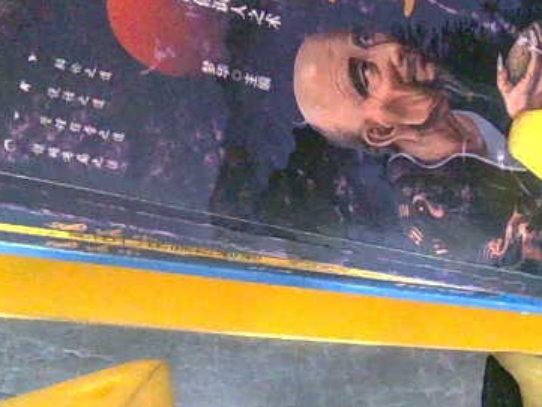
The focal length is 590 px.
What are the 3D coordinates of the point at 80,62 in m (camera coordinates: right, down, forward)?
(-0.051, -0.038, 0.162)

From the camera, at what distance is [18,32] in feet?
0.514

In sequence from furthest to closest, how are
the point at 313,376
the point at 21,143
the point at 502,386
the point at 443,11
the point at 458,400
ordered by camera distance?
the point at 458,400
the point at 313,376
the point at 443,11
the point at 21,143
the point at 502,386

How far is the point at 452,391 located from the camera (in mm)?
398

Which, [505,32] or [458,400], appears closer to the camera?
[505,32]

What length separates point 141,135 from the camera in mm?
166

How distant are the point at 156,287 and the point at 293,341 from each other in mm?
91

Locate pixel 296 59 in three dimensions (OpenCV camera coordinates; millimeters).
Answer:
(8, -46, 186)

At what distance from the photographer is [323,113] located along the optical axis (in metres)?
0.188

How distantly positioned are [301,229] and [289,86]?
4.5 cm

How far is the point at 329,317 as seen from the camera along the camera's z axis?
0.369m

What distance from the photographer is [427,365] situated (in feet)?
1.300

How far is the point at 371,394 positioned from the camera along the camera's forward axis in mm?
374

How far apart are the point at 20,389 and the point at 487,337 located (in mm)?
296

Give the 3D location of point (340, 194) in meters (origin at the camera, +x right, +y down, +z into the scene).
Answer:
(0.022, -0.003, 0.186)

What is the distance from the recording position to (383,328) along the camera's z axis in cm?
38.2

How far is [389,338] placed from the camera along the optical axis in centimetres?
38.2

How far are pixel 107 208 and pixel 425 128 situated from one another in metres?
0.106

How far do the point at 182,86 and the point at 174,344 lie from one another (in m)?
0.200

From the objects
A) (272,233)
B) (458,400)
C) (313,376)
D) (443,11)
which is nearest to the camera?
(272,233)

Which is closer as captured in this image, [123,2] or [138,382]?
[138,382]

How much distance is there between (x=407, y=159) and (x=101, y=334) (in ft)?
0.667

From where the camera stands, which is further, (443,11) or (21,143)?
(443,11)
